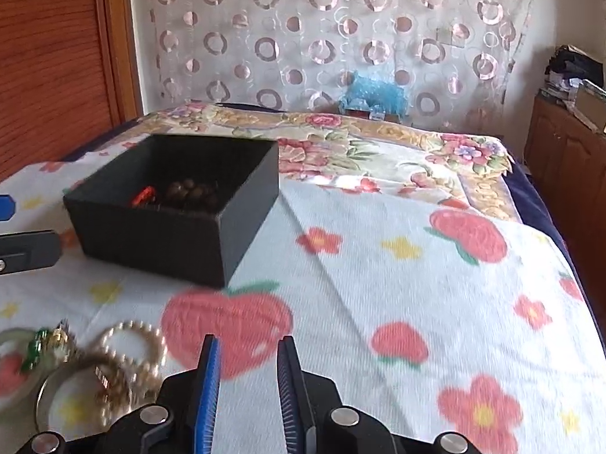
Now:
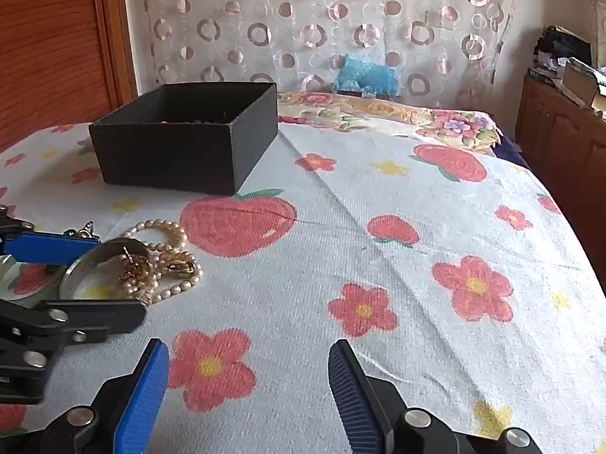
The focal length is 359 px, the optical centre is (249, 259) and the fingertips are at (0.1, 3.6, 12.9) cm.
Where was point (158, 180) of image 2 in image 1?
[141, 263]
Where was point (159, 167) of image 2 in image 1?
[140, 251]
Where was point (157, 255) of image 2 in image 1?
[134, 376]
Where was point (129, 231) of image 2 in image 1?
[106, 334]
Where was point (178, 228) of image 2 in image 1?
[159, 336]
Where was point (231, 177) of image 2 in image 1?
[219, 272]
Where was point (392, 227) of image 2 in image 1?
[400, 339]
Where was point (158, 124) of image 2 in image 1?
[138, 208]
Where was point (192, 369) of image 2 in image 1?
out of view
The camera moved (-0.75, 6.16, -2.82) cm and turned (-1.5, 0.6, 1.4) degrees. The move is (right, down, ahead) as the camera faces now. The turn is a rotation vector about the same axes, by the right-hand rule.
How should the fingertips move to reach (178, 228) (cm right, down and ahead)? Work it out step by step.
Match in image 1: (159, 336)
Lens distortion: small
With the camera's turn undone = (159, 336) rotated by (1.5, -0.6, -1.4) degrees = (157, 329)
Disparity in y = 329 - 228 = 101 px
Pixels from centre = 329 - 259 = 70 px
Depth = (focal length × move down - pixels from centre × move ahead) / disparity = (359 × 6.16 - 70 × (-2.82)) / 101 = (2211.44 - (-197.4)) / 101 = 2408.84 / 101 = 23.8 cm
Right of the camera = (x - centre x) × depth / focal length = (178 - 249) × 23.8 / 359 = -4.7 cm
Down from the camera = (y - centre y) × depth / focal length = (228 - 259) × 23.8 / 359 = -2.1 cm
Offset = (right, down, depth) - fingertips = (-4.7, -2.1, 23.8) - (0.1, 3.6, 12.9) = (-4.8, -5.7, 10.9) cm
Is that point where the fingertips would close? no
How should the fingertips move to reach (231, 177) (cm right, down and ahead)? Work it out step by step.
Match in image 1: (219, 272)
Lens distortion: small
With the camera's turn undone = (219, 272) rotated by (1.5, -0.6, -1.4) degrees = (215, 263)
Disparity in y = 263 - 177 = 86 px
Pixels from centre = 263 - 259 = 4 px
Depth = (focal length × move down - pixels from centre × move ahead) / disparity = (359 × 6.16 - 4 × (-2.82)) / 86 = (2211.44 - (-11.28)) / 86 = 2222.72 / 86 = 25.8 cm
Right of the camera = (x - centre x) × depth / focal length = (231 - 249) × 25.8 / 359 = -1.3 cm
Down from the camera = (y - centre y) × depth / focal length = (177 - 259) × 25.8 / 359 = -5.9 cm
Offset = (right, down, depth) - fingertips = (-1.3, -5.9, 25.8) - (0.1, 3.6, 12.9) = (-1.4, -9.5, 12.9) cm
Is that point where the fingertips would close? no
